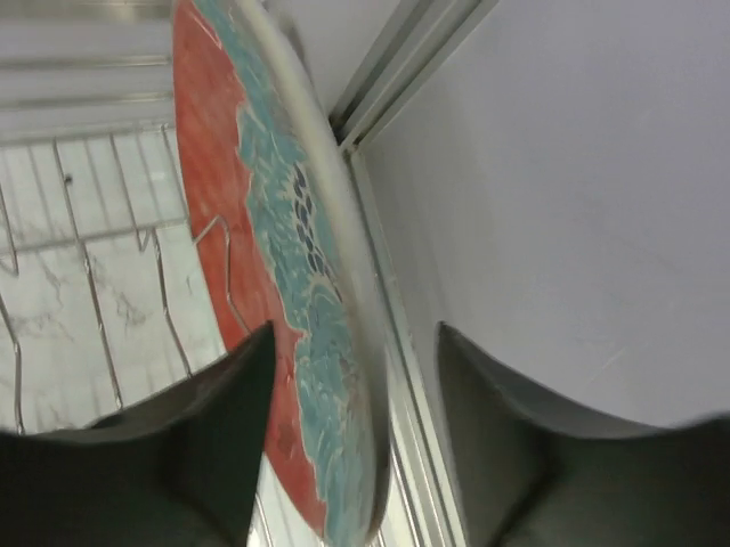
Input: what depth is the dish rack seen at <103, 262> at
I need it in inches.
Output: 11.0 inches
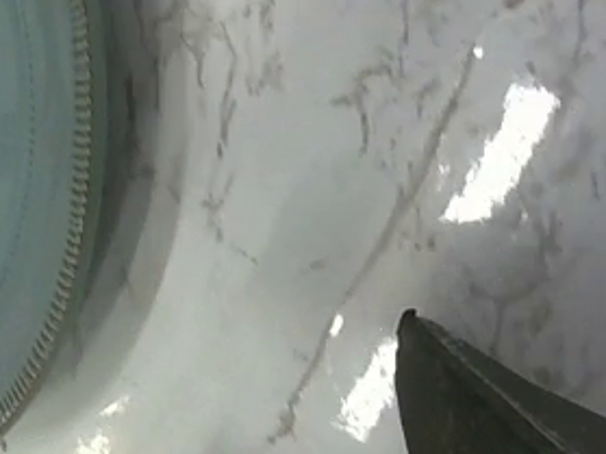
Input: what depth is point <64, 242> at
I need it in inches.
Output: 7.1 inches
